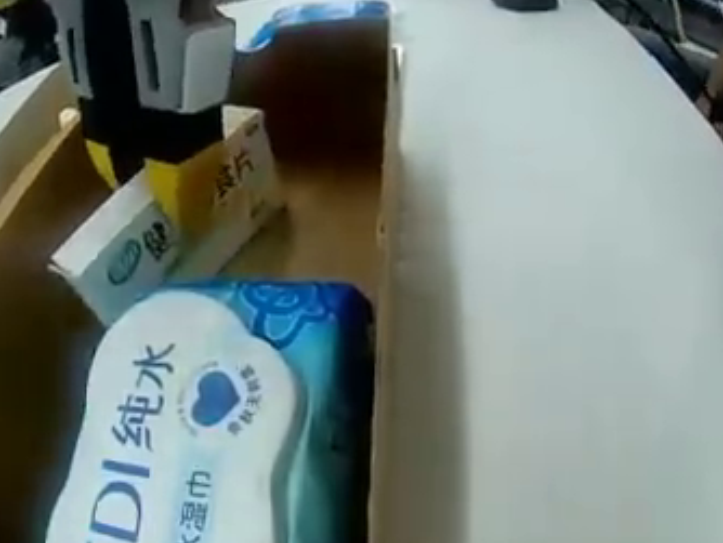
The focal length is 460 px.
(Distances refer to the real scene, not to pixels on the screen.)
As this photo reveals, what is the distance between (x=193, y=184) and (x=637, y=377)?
0.655 ft

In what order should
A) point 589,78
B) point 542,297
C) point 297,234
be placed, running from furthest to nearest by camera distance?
point 589,78, point 297,234, point 542,297

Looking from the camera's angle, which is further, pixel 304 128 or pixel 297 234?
pixel 304 128

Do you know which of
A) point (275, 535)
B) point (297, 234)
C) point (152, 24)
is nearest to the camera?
point (275, 535)

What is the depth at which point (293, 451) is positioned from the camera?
10.9cm

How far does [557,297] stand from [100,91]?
0.220 m

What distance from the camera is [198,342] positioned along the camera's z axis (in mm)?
128

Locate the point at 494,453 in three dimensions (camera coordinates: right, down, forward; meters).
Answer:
(0.051, 0.067, 0.158)

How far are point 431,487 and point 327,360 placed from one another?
0.218ft

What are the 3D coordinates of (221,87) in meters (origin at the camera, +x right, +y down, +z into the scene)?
(-0.045, -0.063, 0.139)

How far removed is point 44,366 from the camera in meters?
0.157

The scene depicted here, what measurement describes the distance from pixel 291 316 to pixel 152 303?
1.85 inches

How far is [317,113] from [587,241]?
0.539 ft

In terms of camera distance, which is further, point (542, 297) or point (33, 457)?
point (542, 297)

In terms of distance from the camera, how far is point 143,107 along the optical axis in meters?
0.143

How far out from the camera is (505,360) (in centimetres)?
18.3

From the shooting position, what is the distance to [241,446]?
0.350 ft

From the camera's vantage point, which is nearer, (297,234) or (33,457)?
(33,457)

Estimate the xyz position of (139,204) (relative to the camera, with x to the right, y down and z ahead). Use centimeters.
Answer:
(-8.8, -3.1, 16.9)

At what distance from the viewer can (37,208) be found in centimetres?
16.2

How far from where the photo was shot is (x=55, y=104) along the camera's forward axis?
252 millimetres

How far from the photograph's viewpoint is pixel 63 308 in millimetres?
173

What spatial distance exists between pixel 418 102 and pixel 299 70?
116mm
